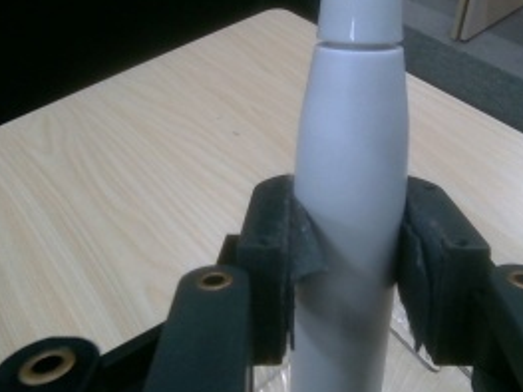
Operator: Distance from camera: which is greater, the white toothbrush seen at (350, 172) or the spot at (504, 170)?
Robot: The spot at (504, 170) is further away.
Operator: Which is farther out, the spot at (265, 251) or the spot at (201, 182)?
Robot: That would be the spot at (201, 182).
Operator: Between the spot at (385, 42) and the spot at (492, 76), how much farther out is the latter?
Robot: About 140.0 centimeters.
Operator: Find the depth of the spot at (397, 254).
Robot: The camera is 9.3 centimeters from the spot at (397, 254).
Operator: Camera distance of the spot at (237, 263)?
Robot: Maybe 7.5 centimeters.
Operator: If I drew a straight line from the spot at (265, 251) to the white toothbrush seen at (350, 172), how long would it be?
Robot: Looks like 2.4 centimeters.
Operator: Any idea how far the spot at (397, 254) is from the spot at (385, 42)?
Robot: I get 4.4 centimeters.
